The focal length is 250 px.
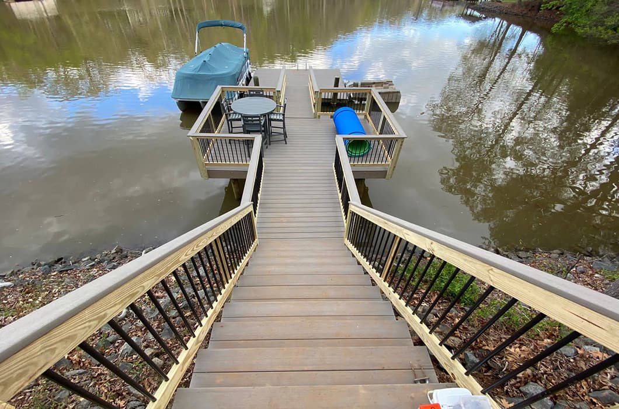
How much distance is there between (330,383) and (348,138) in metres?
4.57

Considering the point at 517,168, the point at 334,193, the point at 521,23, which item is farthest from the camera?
the point at 521,23

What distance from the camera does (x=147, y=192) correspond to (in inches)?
278

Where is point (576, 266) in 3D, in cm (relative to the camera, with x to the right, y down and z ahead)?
(529, 124, 491)

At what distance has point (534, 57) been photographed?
1683 centimetres

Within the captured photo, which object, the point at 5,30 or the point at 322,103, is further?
the point at 5,30

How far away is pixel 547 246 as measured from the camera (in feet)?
19.2

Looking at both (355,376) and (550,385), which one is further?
(550,385)

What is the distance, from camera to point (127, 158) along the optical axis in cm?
820

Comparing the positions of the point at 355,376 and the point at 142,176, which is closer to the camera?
the point at 355,376

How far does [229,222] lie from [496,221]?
7014mm

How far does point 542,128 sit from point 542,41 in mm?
18192

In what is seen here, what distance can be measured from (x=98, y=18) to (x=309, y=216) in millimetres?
35040

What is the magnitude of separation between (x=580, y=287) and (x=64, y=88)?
1859cm

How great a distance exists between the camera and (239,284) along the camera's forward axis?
3012 mm

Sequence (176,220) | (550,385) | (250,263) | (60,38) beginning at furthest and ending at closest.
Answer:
1. (60,38)
2. (176,220)
3. (250,263)
4. (550,385)

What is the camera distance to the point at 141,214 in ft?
21.4

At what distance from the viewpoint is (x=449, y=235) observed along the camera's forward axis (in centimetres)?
624

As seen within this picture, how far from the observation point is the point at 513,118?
10.3 metres

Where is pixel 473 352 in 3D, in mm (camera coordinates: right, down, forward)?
(1674, 1501, 2520)

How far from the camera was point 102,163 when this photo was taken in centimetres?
793

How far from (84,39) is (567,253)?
1216 inches

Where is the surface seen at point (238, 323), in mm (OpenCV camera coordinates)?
(-632, 1059, 2205)
